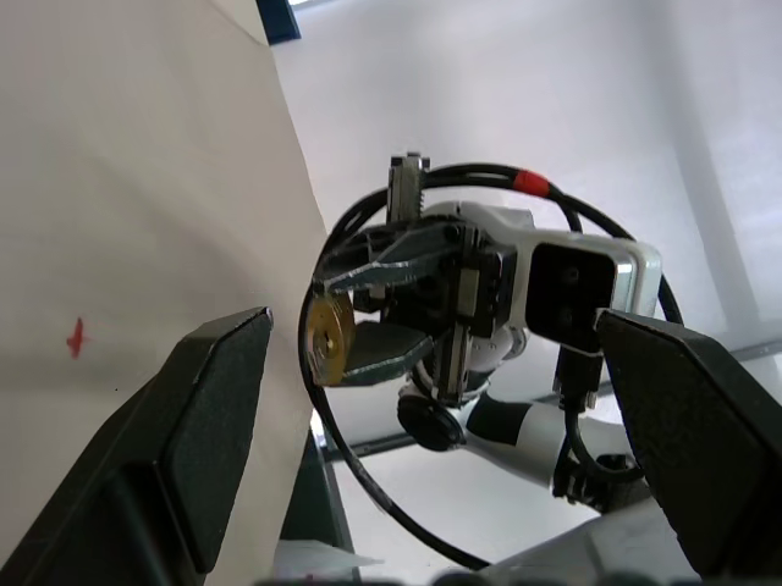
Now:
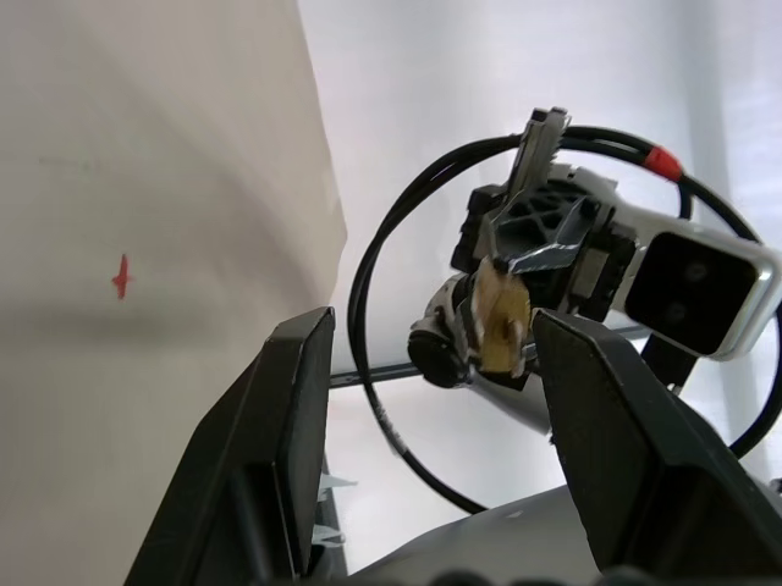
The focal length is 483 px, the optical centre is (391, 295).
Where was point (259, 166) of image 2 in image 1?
[242, 239]
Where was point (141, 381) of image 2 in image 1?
hidden
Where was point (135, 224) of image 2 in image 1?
[94, 288]
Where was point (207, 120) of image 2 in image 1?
[181, 198]
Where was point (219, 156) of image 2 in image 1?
[195, 230]
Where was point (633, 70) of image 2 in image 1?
[614, 122]
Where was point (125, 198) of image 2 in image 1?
[84, 265]
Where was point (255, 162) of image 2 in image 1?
[238, 235]
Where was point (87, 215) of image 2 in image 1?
[41, 279]
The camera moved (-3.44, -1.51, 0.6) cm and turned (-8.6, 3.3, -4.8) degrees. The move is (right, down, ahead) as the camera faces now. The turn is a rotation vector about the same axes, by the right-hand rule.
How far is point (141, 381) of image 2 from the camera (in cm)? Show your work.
Match in image 1: hidden, so can't triangulate
Depth by eye ~ 16.5 cm
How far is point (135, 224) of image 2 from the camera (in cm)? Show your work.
Match in image 1: (94, 288)
Lens distortion: small
With the camera's turn undone = (94, 288) rotated by (8.6, -3.3, 4.8) degrees = (53, 185)
Disparity in x = 53 - 135 = -82 px
Pixels from centre = 53 - 391 = -338 px
Depth = (focal length * move right - pixels from centre * move ahead) / disparity = (483 * (-3.44) - (-338) * 0.6) / (-82) = (-1661.52 - (-202.8)) / (-82) = -1458.72 / (-82) = 17.8 cm
